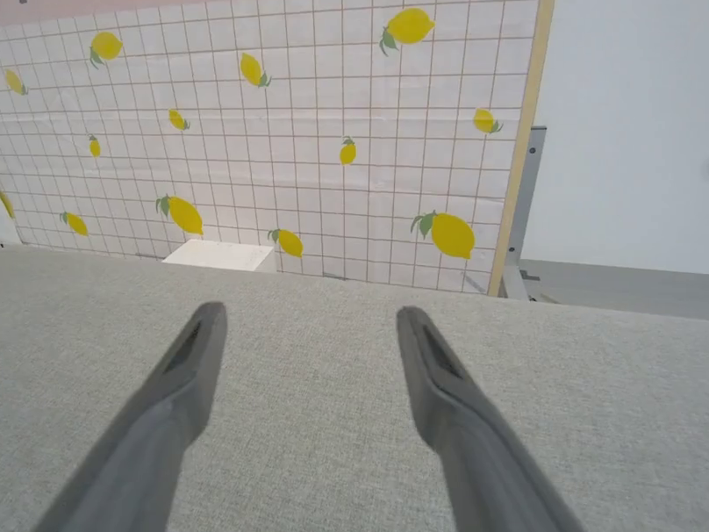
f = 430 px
Query: Distance of point (482,518) from the lens (centimeters)?
Result: Roughly 6.6 centimeters
Query: Identify whichever of point (354,85) and point (657,384) lies farther from the camera.
Result: Point (354,85)
Query: Estimate how far from the lens point (27,291) is. Use centimeters.
Result: Roughly 36.5 centimeters
Query: In this photo, does point (260,338) lie less than 10 centimeters from the point the shot was taken from?
Result: No
Query: I want to know how far point (354,85) is from point (260,338). Use centimeters.
Result: Roughly 60.1 centimeters
Query: How far off is point (619,241) from whoever took this picture (centimeters)?
Result: Roughly 100.4 centimeters
